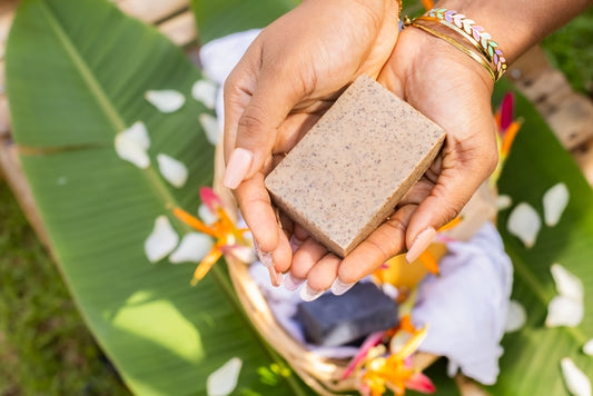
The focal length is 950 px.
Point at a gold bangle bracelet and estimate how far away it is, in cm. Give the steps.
Pixel: (458, 47)
Opposite edges: (413, 20), (495, 75)
Apparent size = √((495 - 413)² + (75 - 20)²) = 99 px
Physical size ≈ 5.8 cm
Depth = focal length · physical size / apparent size = 950 · 5.8 / 99 = 55.7 cm
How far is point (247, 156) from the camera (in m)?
0.494
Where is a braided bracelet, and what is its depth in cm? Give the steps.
Pixel: (470, 36)
Opposite edges: (427, 11), (505, 65)
Apparent size = √((505 - 427)² + (65 - 11)²) = 95 px
Physical size ≈ 5.5 cm
Depth = focal length · physical size / apparent size = 950 · 5.5 / 95 = 55.0 cm
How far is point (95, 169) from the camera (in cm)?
64.6
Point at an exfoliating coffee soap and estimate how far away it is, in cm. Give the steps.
Pixel: (355, 165)
Opposite edges: (299, 223), (411, 107)
Apparent size = √((411 - 299)² + (223 - 107)²) = 161 px
Physical size ≈ 8.7 cm
Depth = focal length · physical size / apparent size = 950 · 8.7 / 161 = 51.3 cm
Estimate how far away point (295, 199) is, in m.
0.510
